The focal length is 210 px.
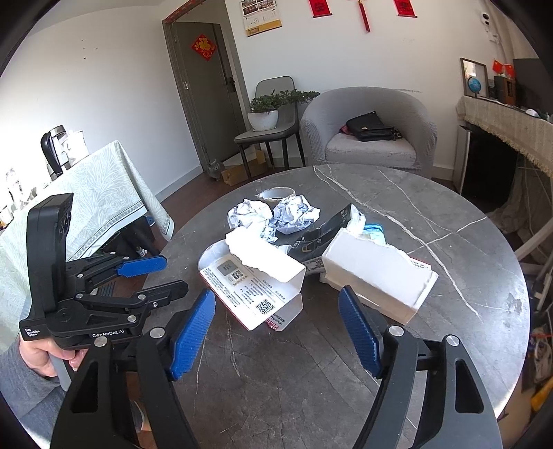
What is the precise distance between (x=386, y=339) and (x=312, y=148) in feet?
3.53

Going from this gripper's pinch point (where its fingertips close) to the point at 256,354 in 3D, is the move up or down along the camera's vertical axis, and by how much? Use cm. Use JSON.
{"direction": "down", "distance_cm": 5.8}

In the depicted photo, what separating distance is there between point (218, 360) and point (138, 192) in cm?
69.1

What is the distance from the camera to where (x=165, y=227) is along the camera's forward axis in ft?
2.34

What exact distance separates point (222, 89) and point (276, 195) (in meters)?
2.72

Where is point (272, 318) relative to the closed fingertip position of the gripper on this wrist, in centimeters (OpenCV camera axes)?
(-0.4, 3.5, 3.8)

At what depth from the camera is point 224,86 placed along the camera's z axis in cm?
223.8

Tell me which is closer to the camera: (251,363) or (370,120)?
(251,363)

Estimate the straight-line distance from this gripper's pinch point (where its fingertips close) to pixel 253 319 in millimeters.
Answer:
31

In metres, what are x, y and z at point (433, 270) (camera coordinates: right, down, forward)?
(0.156, 0.037, 0.165)

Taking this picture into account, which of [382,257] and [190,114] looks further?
[190,114]

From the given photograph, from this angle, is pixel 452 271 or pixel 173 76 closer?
pixel 452 271

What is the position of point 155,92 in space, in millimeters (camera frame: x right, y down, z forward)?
(-1240, -1453, 1562)

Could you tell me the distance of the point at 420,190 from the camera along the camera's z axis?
0.28 m

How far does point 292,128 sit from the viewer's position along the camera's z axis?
1332 mm

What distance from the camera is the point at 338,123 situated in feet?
3.98

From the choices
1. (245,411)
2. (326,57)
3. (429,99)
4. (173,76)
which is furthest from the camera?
(173,76)

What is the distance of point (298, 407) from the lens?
4.17 inches

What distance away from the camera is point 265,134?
1.28 metres

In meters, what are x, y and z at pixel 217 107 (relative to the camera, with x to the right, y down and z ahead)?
(-0.732, -1.585, 2.265)

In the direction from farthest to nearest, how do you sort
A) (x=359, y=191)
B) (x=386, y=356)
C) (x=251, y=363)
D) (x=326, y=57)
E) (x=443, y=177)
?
1. (x=443, y=177)
2. (x=326, y=57)
3. (x=359, y=191)
4. (x=251, y=363)
5. (x=386, y=356)

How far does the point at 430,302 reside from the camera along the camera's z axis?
14.1 cm

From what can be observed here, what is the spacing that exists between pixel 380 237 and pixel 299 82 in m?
1.63

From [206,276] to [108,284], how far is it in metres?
1.41

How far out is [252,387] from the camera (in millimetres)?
123

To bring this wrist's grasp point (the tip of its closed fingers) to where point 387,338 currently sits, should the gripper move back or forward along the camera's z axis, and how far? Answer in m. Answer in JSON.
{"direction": "back", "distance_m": 0.063}

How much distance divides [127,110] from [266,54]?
1.36 m
